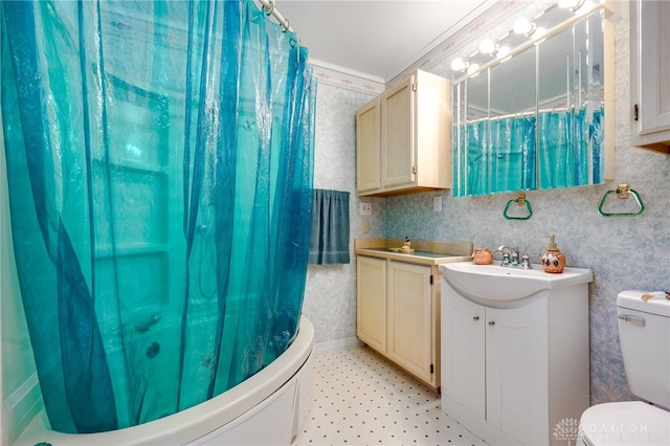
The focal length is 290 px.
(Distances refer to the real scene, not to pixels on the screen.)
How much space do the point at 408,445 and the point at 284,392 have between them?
758 millimetres

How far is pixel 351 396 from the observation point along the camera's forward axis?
186cm

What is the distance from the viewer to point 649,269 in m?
1.19

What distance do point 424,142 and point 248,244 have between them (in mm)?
1483

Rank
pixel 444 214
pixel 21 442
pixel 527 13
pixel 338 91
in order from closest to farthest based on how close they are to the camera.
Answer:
pixel 21 442, pixel 527 13, pixel 444 214, pixel 338 91

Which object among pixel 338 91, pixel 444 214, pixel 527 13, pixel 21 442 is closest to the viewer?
pixel 21 442

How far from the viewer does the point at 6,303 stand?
2.37 feet

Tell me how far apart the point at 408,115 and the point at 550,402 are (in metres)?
1.79

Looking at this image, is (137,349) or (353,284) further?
(353,284)

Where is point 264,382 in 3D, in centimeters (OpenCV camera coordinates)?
(-26, 60, 107)

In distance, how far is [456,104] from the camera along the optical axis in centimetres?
206

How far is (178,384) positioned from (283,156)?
0.95 m

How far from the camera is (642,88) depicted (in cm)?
99

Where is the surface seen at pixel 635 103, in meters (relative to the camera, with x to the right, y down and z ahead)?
(1.07, -0.43, 1.02)

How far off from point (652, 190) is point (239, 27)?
1.78 meters

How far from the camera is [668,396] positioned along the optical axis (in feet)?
3.29

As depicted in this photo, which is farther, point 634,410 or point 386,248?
point 386,248

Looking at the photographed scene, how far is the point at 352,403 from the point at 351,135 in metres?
2.17

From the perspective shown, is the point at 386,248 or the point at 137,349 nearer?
the point at 137,349

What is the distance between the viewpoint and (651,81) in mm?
971

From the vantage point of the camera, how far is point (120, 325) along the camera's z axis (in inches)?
32.5

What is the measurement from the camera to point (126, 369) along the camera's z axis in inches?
32.9

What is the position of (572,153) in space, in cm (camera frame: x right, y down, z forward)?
(117, -34, 141)
